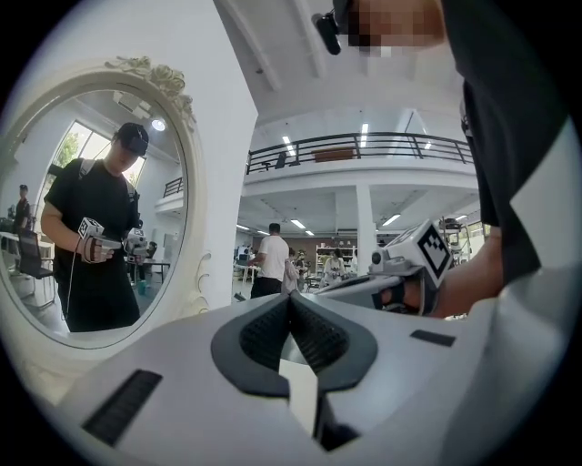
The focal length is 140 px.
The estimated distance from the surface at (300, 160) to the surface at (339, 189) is 1.05 meters.
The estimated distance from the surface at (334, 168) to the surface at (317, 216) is 1.95 meters.
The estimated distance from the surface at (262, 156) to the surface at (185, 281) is 3.40 meters.
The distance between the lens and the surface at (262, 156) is 3.04 meters.
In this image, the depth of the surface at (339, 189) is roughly 2.28 meters.
